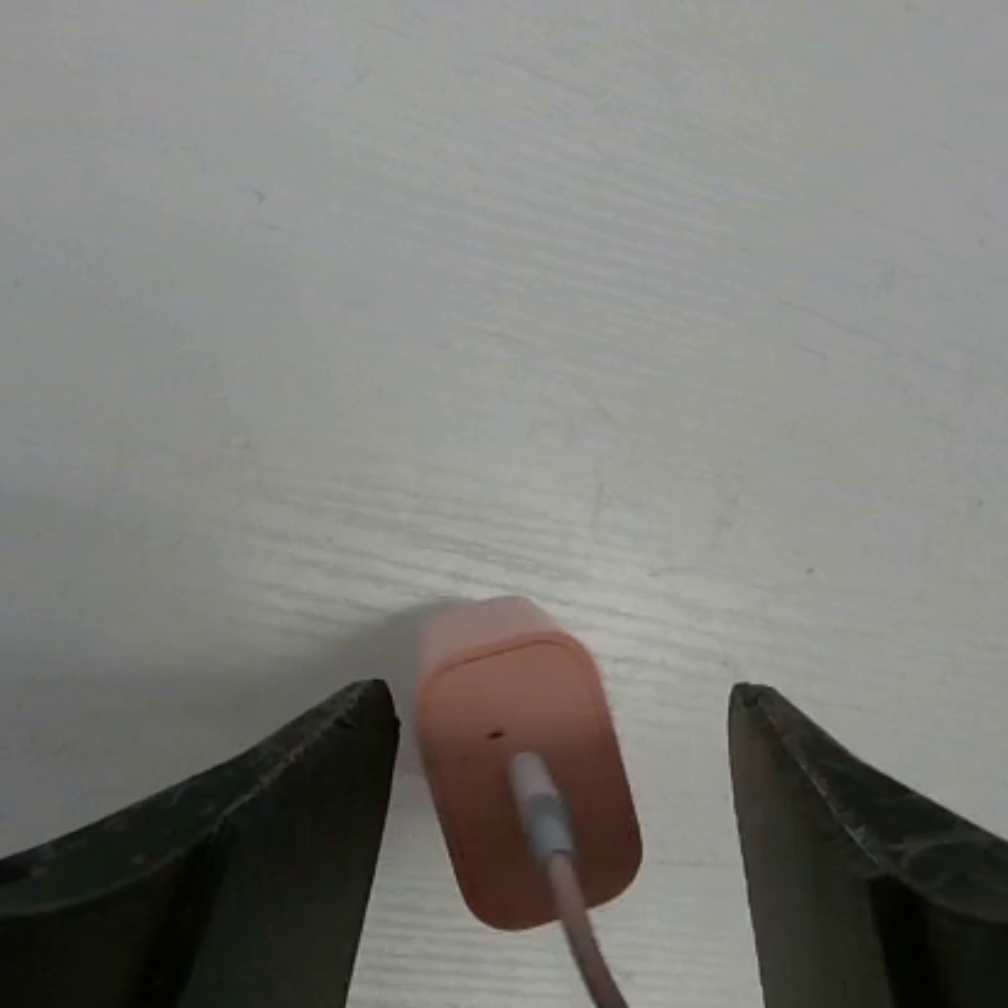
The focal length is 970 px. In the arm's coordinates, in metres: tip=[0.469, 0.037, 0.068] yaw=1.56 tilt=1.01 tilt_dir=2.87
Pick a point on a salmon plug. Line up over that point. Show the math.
Salmon plug: at (530, 786)
Spot straight below the gripper: (557, 706)
Offset right in the image ≈ -0.010 m
Offset up in the image ≈ -0.010 m
Image right, in the arm's axes = (cos(yaw), sin(yaw)) = (cos(1.56), sin(1.56)) = (0.011, 1.000)
Image up, in the arm's axes = (-sin(yaw), cos(yaw)) = (-1.000, 0.011)
Move = offset right * image right + offset up * image up = -0.010 * (0.011, 1.000) + (-0.010) * (-1.000, 0.011) = (0.010, -0.010) m
New position = tip + move = (0.469, 0.037) + (0.010, -0.010) = (0.479, 0.027) m
Distance to move = sqrt(0.010^2 + (-0.010)^2) = 0.014 m
Already lined up (within 0.02 m)? 0.014 < 0.02, so yes
